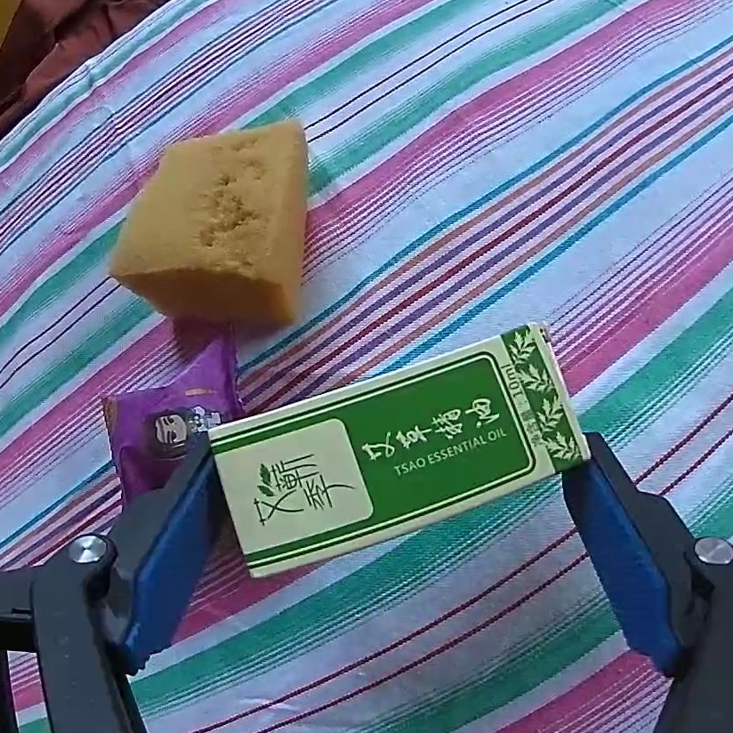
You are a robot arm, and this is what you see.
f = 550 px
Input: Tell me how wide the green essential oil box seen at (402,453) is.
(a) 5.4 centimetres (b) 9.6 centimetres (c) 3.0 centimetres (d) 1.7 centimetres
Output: c
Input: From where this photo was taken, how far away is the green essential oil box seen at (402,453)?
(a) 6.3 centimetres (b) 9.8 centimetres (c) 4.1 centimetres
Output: b
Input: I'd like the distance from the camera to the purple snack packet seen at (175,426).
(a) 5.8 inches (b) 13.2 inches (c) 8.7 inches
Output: a
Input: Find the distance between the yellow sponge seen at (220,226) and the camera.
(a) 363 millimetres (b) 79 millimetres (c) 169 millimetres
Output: c
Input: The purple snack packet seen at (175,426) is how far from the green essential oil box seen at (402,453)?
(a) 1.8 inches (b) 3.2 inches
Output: b
